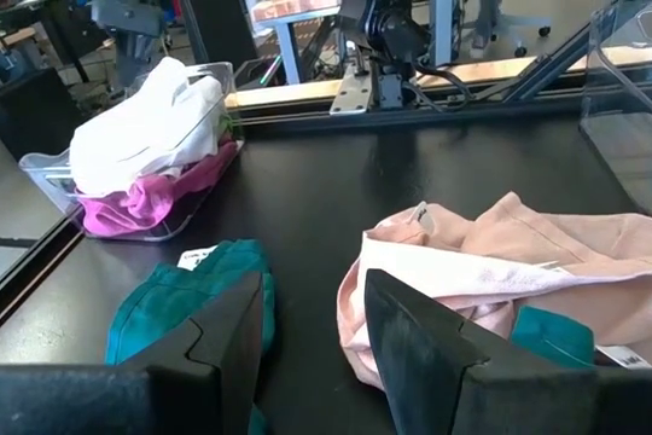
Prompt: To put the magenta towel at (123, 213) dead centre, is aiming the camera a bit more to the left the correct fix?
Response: Yes.

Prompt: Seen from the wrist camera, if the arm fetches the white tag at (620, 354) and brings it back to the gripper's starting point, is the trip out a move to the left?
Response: No.

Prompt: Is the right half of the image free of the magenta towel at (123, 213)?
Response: Yes.

